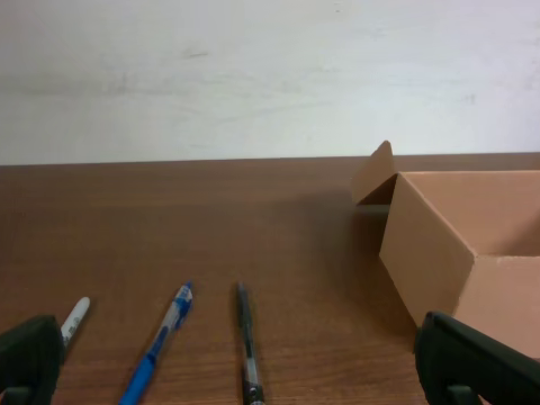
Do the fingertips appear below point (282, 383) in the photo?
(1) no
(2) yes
1
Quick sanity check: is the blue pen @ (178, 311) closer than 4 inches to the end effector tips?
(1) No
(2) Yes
1
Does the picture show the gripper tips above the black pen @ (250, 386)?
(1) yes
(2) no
1
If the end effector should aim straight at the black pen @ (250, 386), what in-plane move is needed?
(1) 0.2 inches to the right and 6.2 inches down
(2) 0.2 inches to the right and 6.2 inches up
1
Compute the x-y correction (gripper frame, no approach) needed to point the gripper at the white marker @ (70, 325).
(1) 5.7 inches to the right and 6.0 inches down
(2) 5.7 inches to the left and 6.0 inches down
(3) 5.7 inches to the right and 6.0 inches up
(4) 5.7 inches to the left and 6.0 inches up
2
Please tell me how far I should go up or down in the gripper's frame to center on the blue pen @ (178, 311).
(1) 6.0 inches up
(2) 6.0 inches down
2
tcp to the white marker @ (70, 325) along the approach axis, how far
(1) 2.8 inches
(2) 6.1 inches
2
